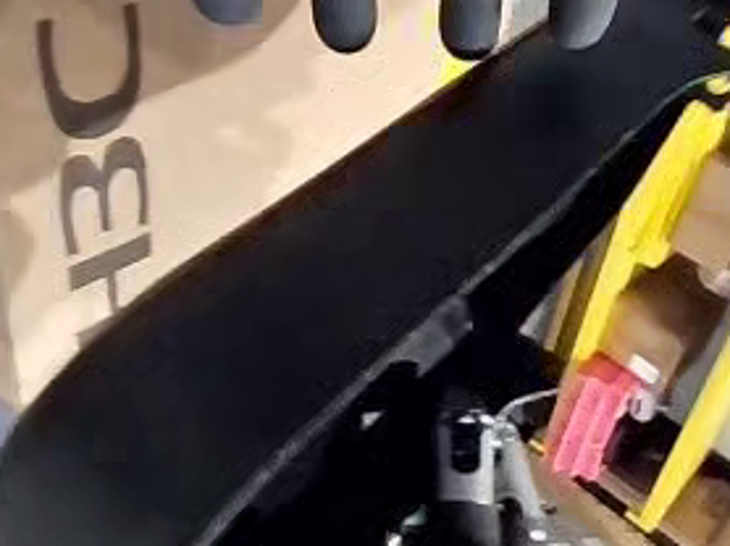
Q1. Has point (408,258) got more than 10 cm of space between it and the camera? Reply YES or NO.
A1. YES.

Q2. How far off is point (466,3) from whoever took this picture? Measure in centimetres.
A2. 16.8 cm.

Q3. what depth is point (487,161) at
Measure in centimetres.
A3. 17.6 cm.

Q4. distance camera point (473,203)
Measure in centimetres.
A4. 17.0 cm.

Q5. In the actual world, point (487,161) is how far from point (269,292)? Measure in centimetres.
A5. 5.5 cm.

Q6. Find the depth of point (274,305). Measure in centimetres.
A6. 15.8 cm.

